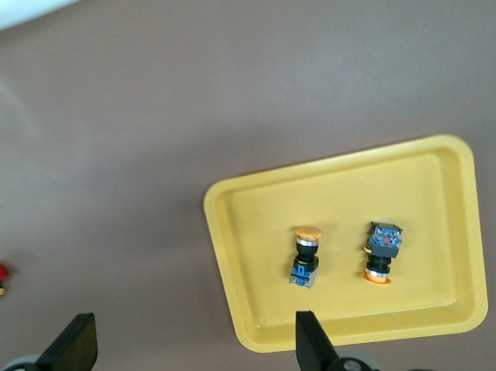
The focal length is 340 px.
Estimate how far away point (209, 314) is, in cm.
53.3
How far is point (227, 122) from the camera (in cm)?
46.2
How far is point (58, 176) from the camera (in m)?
0.53
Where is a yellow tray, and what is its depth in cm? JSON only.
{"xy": [415, 185], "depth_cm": 44.0}
